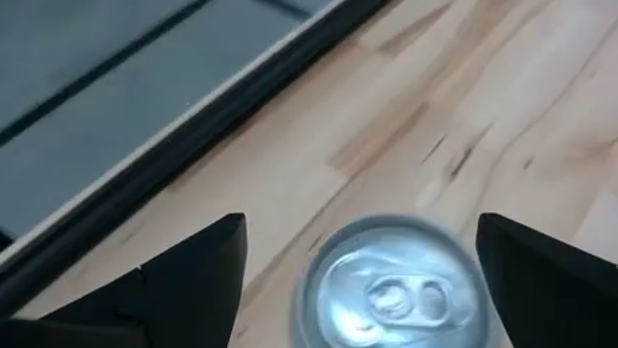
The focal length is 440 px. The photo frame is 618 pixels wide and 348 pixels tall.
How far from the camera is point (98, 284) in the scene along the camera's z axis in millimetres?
271

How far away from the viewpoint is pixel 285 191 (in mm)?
299

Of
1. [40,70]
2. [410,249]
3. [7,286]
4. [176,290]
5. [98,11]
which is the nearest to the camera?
[176,290]

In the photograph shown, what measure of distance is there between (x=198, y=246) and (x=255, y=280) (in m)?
0.18

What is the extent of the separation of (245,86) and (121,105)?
4.535 ft

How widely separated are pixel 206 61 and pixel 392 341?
166.6cm

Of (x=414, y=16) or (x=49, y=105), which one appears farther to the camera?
(x=49, y=105)

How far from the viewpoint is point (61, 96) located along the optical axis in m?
1.63

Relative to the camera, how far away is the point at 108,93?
5.275ft

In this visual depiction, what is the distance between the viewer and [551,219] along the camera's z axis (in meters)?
0.27

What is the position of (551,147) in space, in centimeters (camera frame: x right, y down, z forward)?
(17.1, -1.9, 29.9)

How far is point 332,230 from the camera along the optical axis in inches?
10.95

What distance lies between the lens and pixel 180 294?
0.07 m

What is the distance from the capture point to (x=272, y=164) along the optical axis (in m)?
0.31

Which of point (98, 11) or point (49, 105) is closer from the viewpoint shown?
point (49, 105)

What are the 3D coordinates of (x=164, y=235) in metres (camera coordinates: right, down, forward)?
(-0.094, 0.040, 0.288)

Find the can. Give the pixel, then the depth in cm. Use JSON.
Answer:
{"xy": [392, 307], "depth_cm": 12.5}

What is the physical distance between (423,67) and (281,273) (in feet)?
0.68
